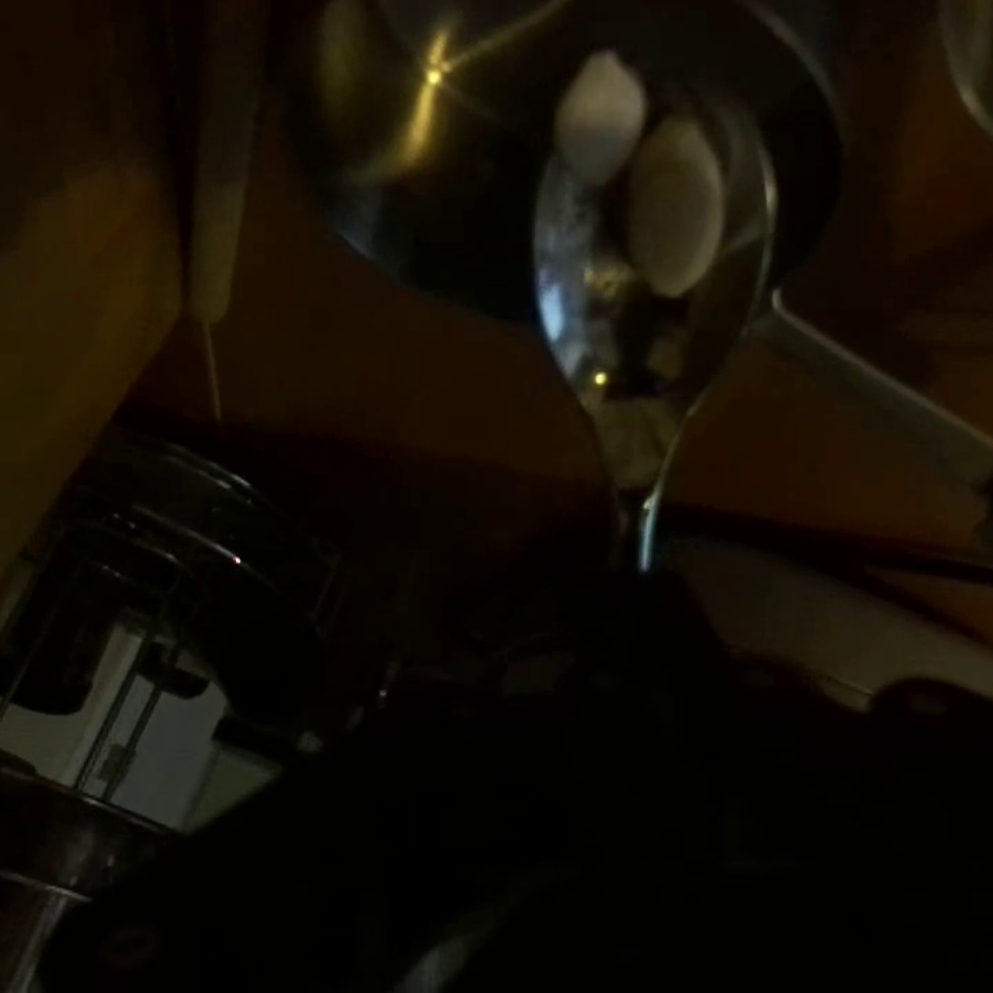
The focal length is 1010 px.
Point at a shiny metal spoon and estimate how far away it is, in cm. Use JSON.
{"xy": [640, 346], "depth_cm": 14.8}
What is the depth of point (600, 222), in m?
0.14
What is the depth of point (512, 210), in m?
0.19
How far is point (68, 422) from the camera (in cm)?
26.1
